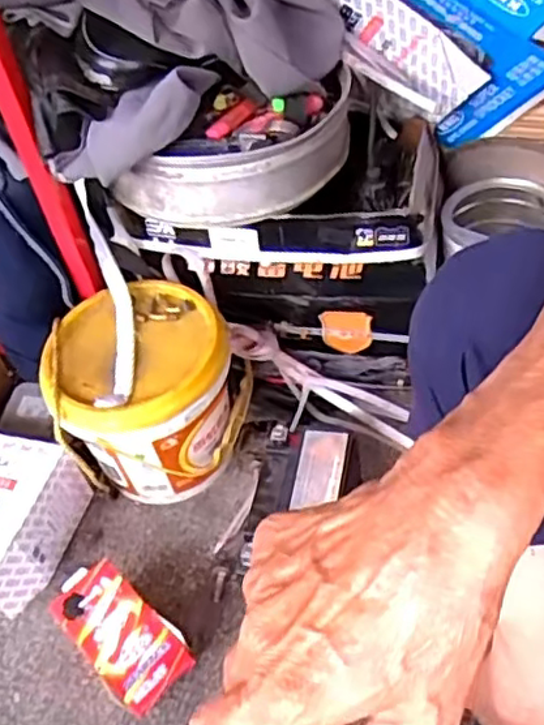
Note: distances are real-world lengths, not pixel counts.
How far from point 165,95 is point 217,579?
43.9 centimetres

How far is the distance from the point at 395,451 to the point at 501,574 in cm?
55.4

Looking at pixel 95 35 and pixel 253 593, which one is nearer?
pixel 253 593

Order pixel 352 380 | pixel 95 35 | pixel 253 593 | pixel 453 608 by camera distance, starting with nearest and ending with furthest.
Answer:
pixel 453 608, pixel 253 593, pixel 95 35, pixel 352 380

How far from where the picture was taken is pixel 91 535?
2.588 feet

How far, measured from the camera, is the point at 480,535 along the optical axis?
0.795ft

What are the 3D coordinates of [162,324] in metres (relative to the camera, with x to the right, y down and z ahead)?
(-0.106, -0.038, 0.739)

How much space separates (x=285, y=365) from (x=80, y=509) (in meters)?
0.255

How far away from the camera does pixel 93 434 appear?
682mm

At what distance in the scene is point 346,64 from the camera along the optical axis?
0.721m

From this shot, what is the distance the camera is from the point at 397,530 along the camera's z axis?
0.825ft

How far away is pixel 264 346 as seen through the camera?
31.65 inches

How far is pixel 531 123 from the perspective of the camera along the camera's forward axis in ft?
2.460

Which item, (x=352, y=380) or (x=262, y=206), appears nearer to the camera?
(x=262, y=206)

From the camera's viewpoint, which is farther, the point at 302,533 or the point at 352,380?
the point at 352,380

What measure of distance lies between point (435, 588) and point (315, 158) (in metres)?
0.508

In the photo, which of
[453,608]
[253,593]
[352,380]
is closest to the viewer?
[453,608]

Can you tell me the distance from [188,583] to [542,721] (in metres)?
0.346

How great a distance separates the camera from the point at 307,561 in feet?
0.877

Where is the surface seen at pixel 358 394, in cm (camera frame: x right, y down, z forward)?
(9.0, 3.3, 78.6)

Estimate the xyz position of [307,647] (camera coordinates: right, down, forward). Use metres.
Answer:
(0.012, 0.092, 0.250)

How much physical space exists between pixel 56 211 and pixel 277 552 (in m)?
0.516

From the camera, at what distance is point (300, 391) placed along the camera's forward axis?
0.821 m
